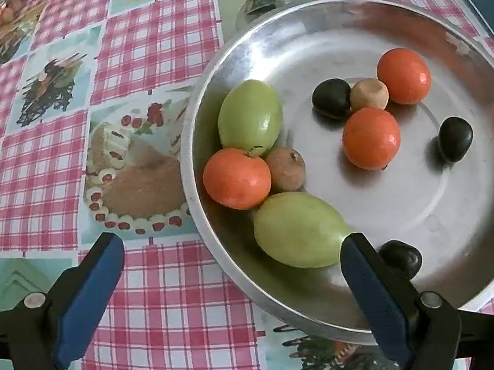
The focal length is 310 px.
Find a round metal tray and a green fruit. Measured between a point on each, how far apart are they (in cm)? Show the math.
Round metal tray: pixel (468, 215), depth ≈ 15.3 cm
Green fruit: pixel (297, 229), depth ≈ 14.7 cm
Difference in the image plane ≈ 12.0 cm
Depth difference = 15.3 - 14.7 = 0.6 cm
Distance = √(difference in the image plane² + depth difference²) = √(12.0² + 0.6²) = 12.0 cm
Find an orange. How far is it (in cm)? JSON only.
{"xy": [370, 137], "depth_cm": 15.9}
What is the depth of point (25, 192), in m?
0.234
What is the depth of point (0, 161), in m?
0.258
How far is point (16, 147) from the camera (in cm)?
25.9
